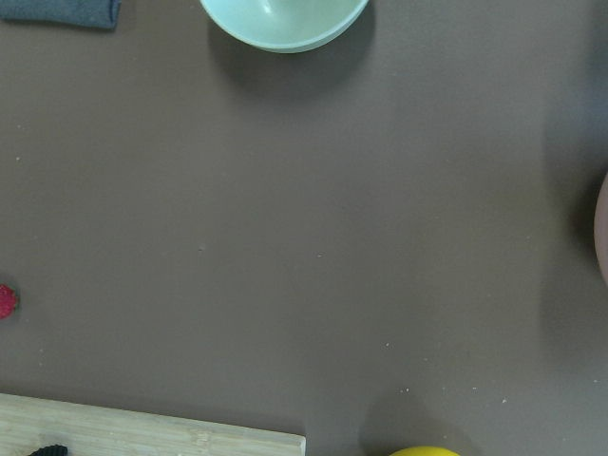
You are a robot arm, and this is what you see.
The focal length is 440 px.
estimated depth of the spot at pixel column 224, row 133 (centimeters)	36
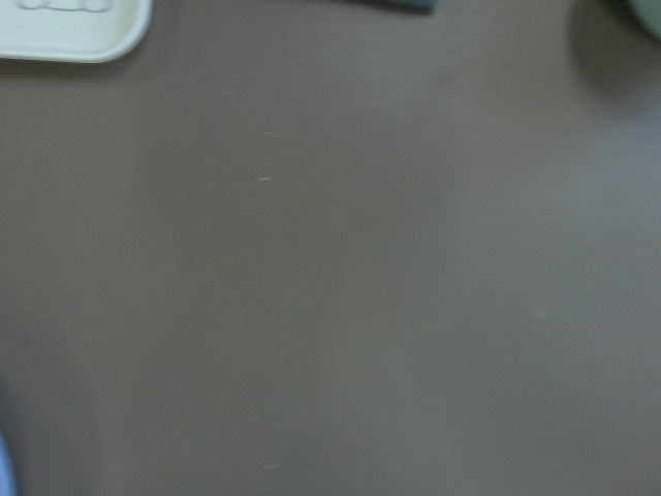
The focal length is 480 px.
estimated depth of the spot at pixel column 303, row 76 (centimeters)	30
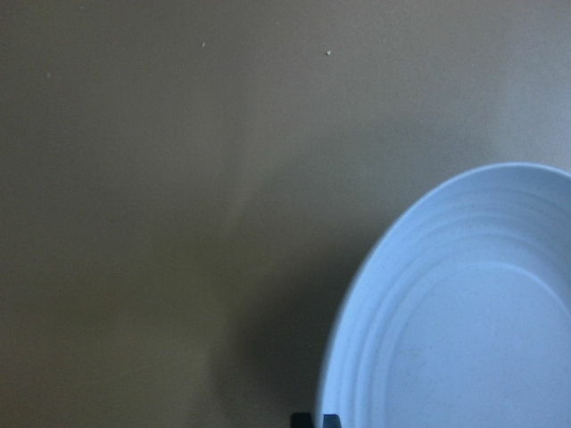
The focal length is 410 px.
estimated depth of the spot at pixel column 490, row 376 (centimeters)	20
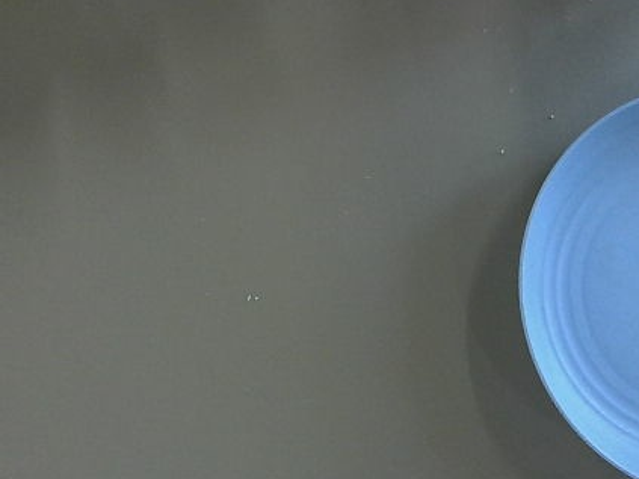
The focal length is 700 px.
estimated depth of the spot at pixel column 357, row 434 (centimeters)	38
